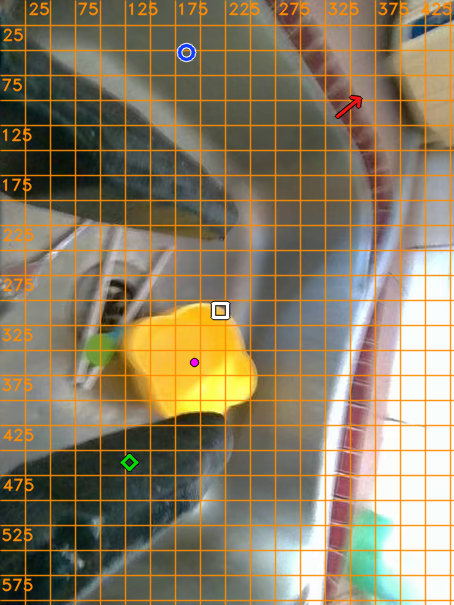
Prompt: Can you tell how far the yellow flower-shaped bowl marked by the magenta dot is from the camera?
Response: Approx. 0.319 m

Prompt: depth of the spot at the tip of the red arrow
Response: Approx. 0.318 m

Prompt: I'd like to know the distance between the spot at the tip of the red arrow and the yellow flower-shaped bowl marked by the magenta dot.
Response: Approx. 0.261 m

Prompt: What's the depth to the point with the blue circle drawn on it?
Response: Approx. 0.285 m

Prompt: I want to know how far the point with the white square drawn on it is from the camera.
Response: Approx. 0.335 m

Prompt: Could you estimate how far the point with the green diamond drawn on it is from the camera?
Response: Approx. 0.069 m

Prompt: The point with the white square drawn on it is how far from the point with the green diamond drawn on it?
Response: Approx. 0.267 m

